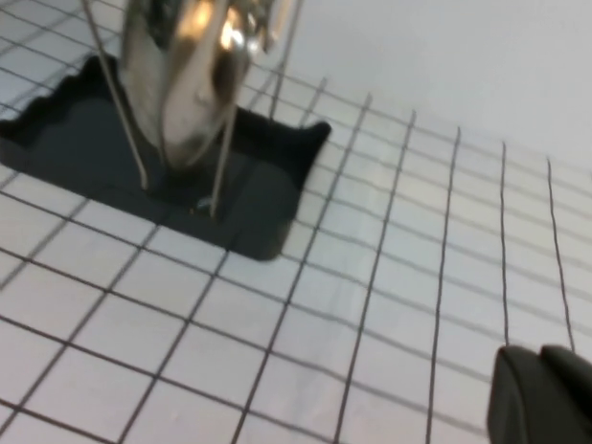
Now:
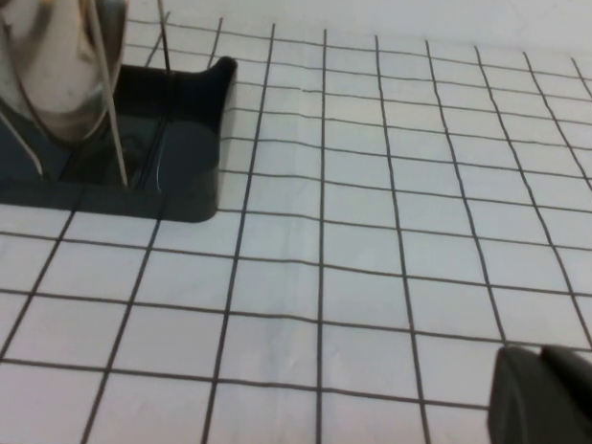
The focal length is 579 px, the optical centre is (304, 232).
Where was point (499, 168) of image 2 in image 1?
[543, 280]
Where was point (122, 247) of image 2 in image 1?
[192, 267]
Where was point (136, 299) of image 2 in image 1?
[194, 319]
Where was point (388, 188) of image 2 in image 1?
[436, 273]
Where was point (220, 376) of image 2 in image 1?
[251, 408]
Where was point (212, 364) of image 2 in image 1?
[246, 394]
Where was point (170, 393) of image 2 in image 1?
[205, 411]
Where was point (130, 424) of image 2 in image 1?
[166, 429]
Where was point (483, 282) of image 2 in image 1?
hidden
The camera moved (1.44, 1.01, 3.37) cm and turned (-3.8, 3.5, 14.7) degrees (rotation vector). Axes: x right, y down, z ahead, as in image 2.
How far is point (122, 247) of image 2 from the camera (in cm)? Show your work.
Match in image 1: (192, 267)
Lens distortion: small
Corrected for the turn = (192, 267) rotated by (3.8, -3.5, -14.7) degrees = (163, 261)
Shift in x = 163 - 122 = 41 px
Pixels from centre = 163 - 304 = -141 px
Depth = (focal length * move right - pixels from centre * move ahead) / shift = (579 * 1.44 - (-141) * 3.37) / 41 = (833.76 - (-475.17)) / 41 = 1308.93 / 41 = 31.9 cm
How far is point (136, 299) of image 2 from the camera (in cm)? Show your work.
Match in image 1: (194, 319)
Lens distortion: small
Corrected for the turn = (194, 319) rotated by (3.8, -3.5, -14.7) degrees = (179, 311)
Shift in x = 179 - 136 = 43 px
Pixels from centre = 179 - 304 = -125 px
Depth = (focal length * move right - pixels from centre * move ahead) / shift = (579 * 1.44 - (-125) * 3.37) / 43 = (833.76 - (-421.25)) / 43 = 1255.01 / 43 = 29.2 cm
